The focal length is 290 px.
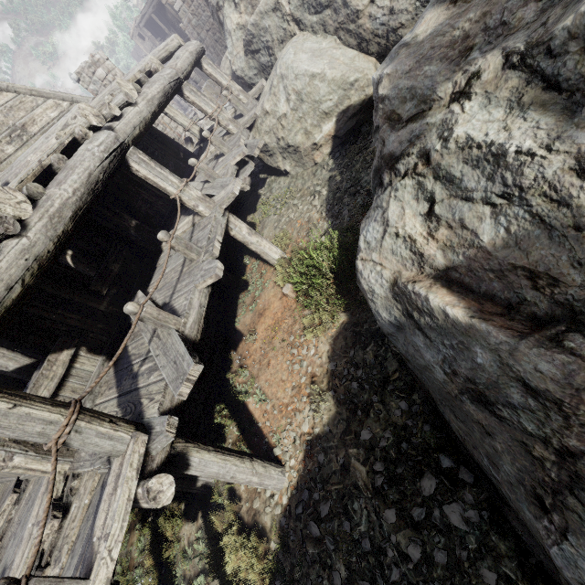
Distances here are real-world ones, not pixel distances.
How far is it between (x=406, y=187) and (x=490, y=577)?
3.71 m

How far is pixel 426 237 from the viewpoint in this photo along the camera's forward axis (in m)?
2.68

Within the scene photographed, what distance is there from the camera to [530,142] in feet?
5.75

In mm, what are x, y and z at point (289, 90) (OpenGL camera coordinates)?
(-83, 5208, -7559)

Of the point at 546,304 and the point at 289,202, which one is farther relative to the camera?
the point at 289,202

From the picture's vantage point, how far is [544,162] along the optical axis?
1709 mm

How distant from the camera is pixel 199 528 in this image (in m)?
5.25

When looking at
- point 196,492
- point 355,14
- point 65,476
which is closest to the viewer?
point 65,476

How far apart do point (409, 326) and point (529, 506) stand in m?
1.57

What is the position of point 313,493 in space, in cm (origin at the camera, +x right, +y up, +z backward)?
(30, -294, -429)

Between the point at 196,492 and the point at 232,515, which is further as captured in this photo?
the point at 196,492

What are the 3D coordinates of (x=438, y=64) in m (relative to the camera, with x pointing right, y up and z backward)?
(1.25, 1.95, -2.51)

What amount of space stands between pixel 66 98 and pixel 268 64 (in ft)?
19.8

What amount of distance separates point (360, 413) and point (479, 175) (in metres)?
3.42

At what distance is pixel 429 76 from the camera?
2572 mm

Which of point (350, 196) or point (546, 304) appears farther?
point (350, 196)

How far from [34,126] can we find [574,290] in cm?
995

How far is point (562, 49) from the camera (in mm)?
1570

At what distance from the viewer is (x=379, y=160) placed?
3.32 meters

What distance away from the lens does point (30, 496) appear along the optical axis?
503 centimetres

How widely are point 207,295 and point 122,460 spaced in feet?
8.31

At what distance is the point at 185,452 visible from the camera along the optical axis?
3740 mm

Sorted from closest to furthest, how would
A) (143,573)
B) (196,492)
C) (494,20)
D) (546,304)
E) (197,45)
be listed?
(546,304) < (494,20) < (196,492) < (143,573) < (197,45)
